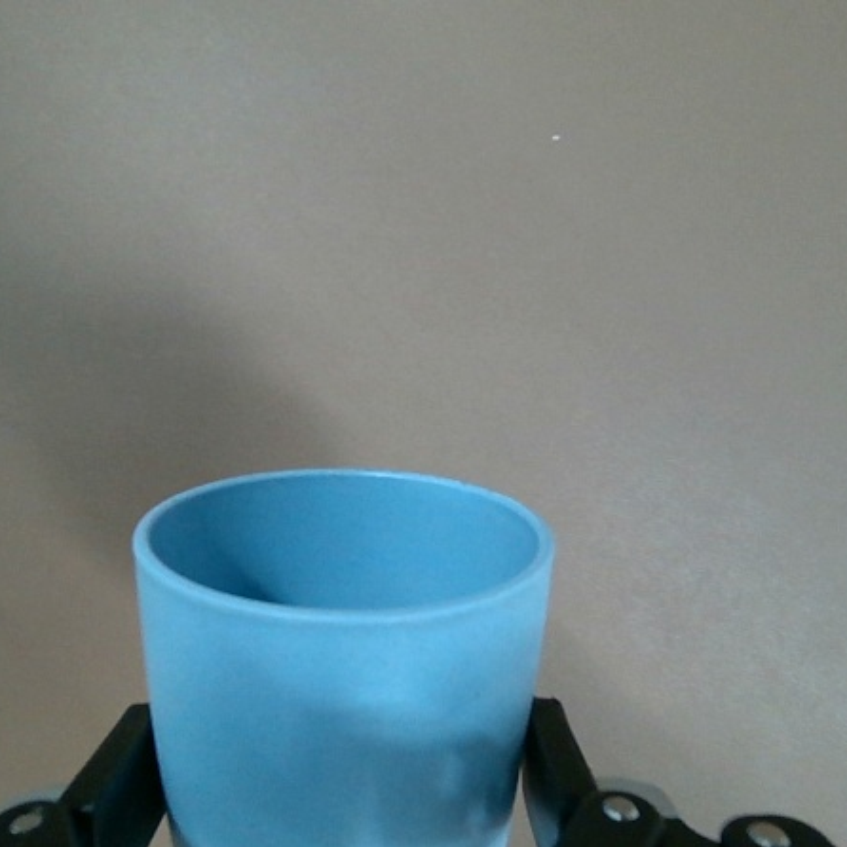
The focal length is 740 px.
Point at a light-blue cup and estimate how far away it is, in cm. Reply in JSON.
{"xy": [344, 618], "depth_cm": 10.7}
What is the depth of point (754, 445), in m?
0.311
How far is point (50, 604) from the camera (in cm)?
32.5
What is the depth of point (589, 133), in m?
0.303
